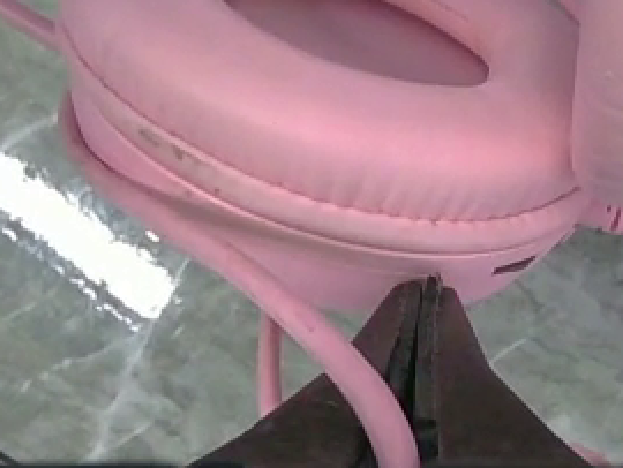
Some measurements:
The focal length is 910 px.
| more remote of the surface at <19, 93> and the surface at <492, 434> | The surface at <19, 93>. |
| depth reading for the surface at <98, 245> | 347 mm. |
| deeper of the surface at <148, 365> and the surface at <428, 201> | The surface at <148, 365>. |
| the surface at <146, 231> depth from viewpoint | 346 mm. |
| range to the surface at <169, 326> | 346 mm. |
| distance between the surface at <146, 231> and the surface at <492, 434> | 273 mm. |
